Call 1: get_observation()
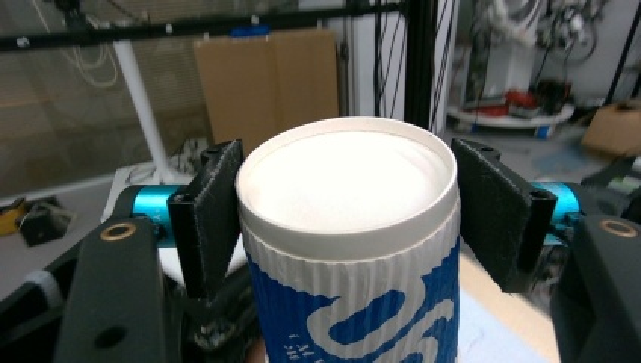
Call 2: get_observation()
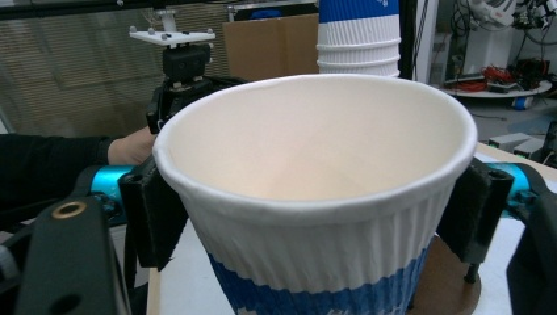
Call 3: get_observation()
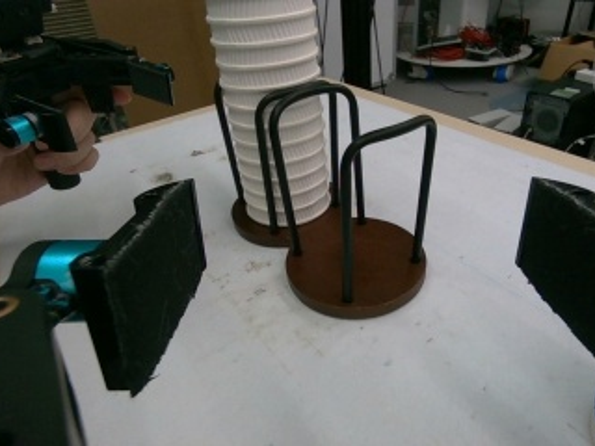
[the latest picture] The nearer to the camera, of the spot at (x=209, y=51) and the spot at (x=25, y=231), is the spot at (x=25, y=231).
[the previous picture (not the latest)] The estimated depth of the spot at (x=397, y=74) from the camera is 0.3 metres.
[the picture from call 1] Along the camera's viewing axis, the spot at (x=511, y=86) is 2.6 metres out.
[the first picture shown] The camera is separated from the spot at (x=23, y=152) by 2.0 metres.
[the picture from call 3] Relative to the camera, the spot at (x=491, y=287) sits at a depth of 0.3 metres.
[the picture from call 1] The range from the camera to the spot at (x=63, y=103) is 2.0 metres.
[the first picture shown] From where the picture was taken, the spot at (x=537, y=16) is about 2.3 metres away.
